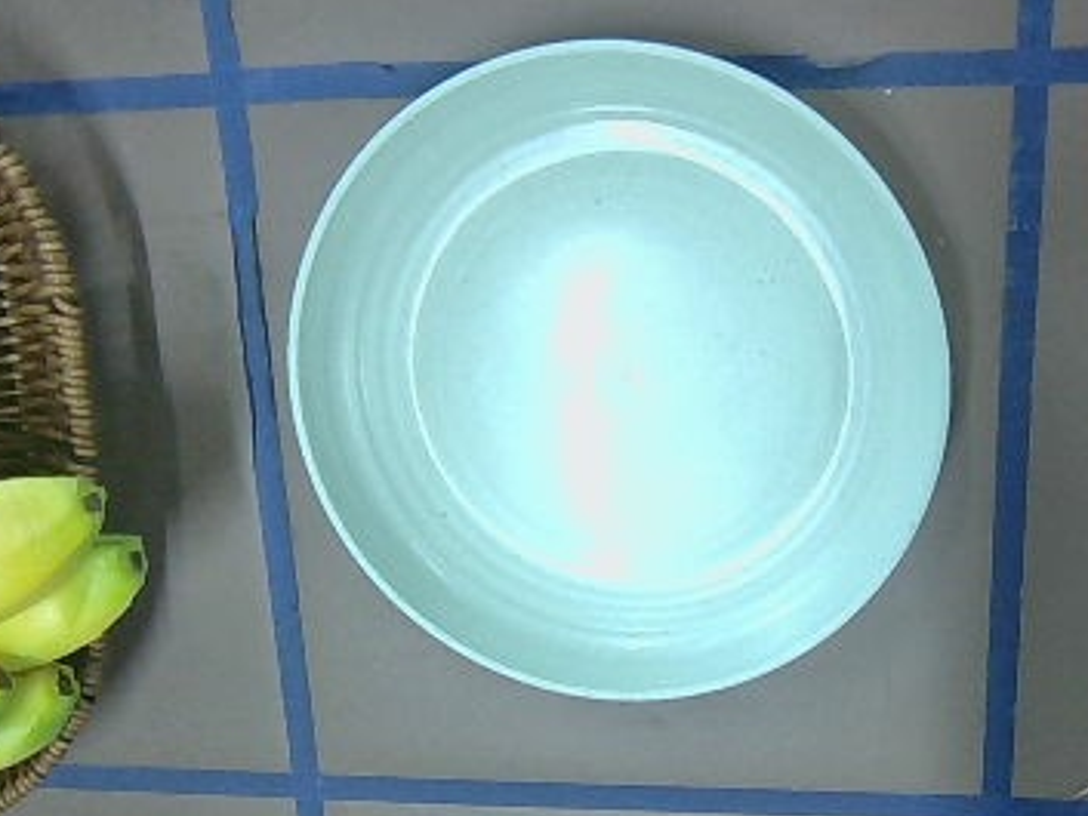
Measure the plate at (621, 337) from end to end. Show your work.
True size: about 20.0 cm
Endpoints: (619, 41), (619, 697)
Apparent size = 697 - 41 = 656 px
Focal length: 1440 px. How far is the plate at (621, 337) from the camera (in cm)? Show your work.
Depth = focal length * true size / apparent size = 1440 * 20.0 / 656 = 43.9 cm
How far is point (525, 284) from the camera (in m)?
0.44
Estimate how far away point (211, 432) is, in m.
0.47
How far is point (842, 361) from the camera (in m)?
0.43
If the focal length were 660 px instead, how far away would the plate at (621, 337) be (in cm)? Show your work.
Depth = focal length * true size / apparent size = 660 * 20.0 / 656 = 20.1 cm
